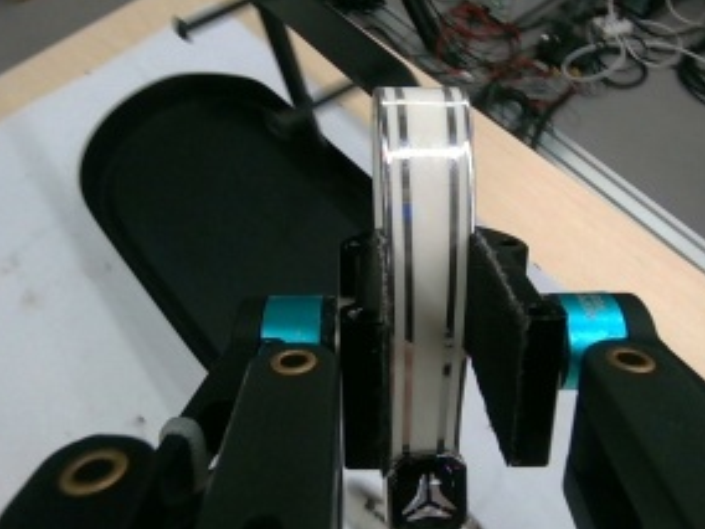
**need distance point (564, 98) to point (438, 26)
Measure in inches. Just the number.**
13.7

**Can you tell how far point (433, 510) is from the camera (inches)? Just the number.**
4.4

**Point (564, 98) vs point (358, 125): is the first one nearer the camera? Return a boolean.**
False

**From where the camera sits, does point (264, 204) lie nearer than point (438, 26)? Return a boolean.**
True

